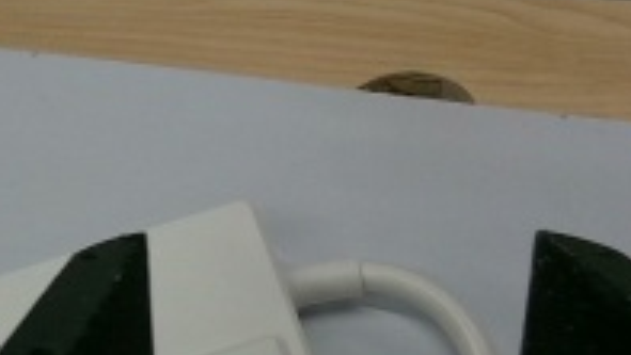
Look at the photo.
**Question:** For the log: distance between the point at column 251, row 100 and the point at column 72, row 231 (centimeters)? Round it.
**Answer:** 8 cm

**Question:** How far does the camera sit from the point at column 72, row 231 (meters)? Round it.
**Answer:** 0.21 m

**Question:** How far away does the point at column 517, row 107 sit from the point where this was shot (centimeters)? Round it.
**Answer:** 26 cm

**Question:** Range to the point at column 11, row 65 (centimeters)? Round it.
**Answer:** 27 cm

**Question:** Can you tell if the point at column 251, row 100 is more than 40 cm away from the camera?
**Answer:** no

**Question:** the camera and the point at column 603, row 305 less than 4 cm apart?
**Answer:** no

